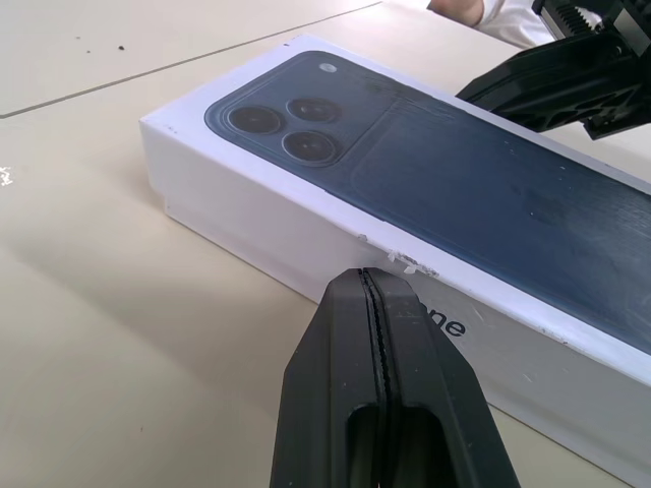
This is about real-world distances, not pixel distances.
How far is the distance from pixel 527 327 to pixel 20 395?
0.115 meters

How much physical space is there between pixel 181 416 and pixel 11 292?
0.196 ft

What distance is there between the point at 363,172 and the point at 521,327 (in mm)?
55

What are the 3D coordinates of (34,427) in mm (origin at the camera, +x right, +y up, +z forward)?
(-65, -41, 87)

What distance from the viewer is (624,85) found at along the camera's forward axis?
5.78 inches

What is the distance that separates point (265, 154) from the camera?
0.350 feet

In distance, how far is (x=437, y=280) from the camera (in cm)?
8.9

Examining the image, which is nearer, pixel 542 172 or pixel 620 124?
pixel 542 172

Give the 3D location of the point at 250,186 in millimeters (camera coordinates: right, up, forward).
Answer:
(-19, 15, 101)

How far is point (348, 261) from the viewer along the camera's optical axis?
10.1cm

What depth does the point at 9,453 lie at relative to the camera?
0.273ft

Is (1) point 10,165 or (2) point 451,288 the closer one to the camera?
(2) point 451,288

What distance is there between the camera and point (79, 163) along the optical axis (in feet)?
0.492

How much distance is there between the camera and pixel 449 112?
14.6 cm

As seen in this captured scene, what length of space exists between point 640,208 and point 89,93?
232 mm

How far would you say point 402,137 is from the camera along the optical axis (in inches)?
5.07

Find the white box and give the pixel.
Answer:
(336, 268)
